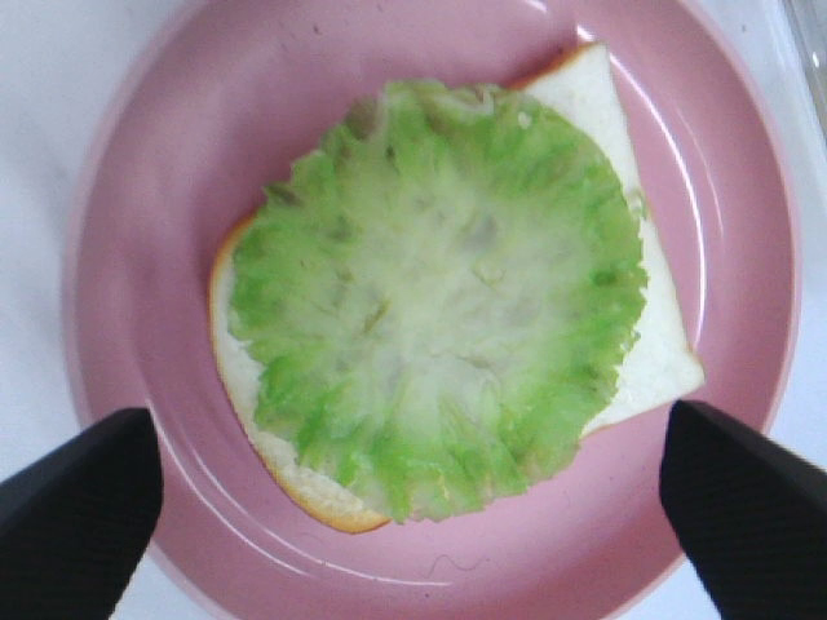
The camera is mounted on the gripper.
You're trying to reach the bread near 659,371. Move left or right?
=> right
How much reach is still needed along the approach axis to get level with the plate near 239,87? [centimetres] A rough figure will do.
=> 7cm
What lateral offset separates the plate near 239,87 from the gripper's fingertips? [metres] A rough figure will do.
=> left by 0.04m
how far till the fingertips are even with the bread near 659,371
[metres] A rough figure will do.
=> 0.07m
